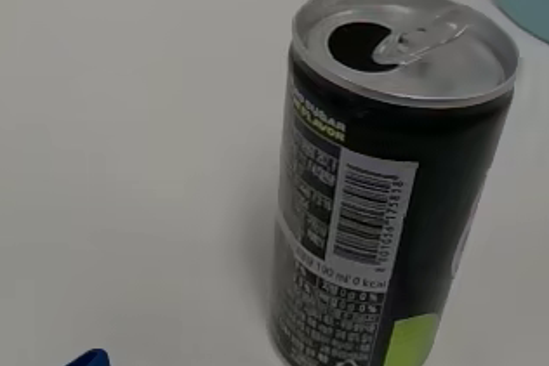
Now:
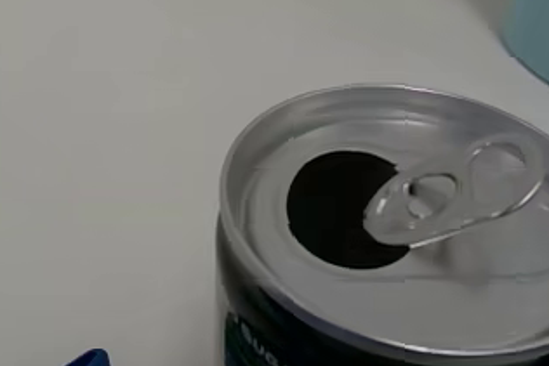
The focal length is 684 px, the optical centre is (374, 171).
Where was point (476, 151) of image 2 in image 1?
[438, 20]
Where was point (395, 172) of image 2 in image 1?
[390, 32]
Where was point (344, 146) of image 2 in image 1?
[361, 19]
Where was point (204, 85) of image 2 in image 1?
[243, 30]
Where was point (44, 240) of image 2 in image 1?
[132, 136]
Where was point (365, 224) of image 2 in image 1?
[373, 56]
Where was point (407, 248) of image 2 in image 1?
[396, 65]
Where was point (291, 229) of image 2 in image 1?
[331, 54]
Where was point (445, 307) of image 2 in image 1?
[415, 87]
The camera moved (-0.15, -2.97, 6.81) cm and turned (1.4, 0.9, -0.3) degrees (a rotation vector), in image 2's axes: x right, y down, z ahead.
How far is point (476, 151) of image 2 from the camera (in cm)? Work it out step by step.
Match in image 1: (438, 20)
Lens distortion: small
With the camera's turn undone = (438, 20) rotated by (-1.4, -0.9, 0.3) degrees = (428, 38)
Shift in y = 38 - 151 = -113 px
Pixels from centre = 38 - 171 = -133 px
Depth = (focal length × move down - pixels from centre × move ahead) / shift = (684 × (-2.97) - (-133) × 6.81) / (-113) = (-2031.48 - (-905.73)) / (-113) = -1125.75 / (-113) = 10.0 cm
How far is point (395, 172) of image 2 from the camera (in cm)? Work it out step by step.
Match in image 1: (390, 32)
Lens distortion: small
With the camera's turn undone = (390, 32) rotated by (-1.4, -0.9, 0.3) degrees = (380, 49)
Shift in y = 49 - 172 = -123 px
Pixels from centre = 49 - 171 = -122 px
Depth = (focal length × move down - pixels from centre × move ahead) / shift = (684 × (-2.97) - (-122) × 6.81) / (-123) = (-2031.48 - (-830.82)) / (-123) = -1200.66 / (-123) = 9.8 cm
